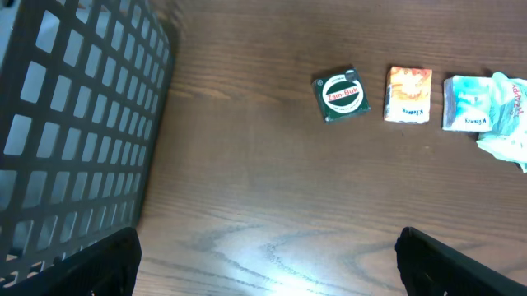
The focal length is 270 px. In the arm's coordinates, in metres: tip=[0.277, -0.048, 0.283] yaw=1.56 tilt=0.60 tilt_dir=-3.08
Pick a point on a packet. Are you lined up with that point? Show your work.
Packet: at (407, 109)
Where the gripper would land if lowered vertically: (273, 202)
Error right in the image ~ 0.181 m
Error up in the image ~ 0.127 m
Image right, in the arm's axes = (cos(yaw), sin(yaw)) = (cos(1.56), sin(1.56)) = (0.011, 1.000)
Image up, in the arm's axes = (-sin(yaw), cos(yaw)) = (-1.000, 0.011)
Move = error right * image right + error up * image up = 0.181 * (0.011, 1.000) + 0.127 * (-1.000, 0.011) = (-0.125, 0.182) m
Goal = tip + move = (0.277, -0.048) + (-0.125, 0.182) = (0.152, 0.134) m
Length of the move = sqrt((-0.125)**2 + 0.182**2) = 0.221 m
Lined up (within 0.02 m)? 0.221 >= 0.02, so no
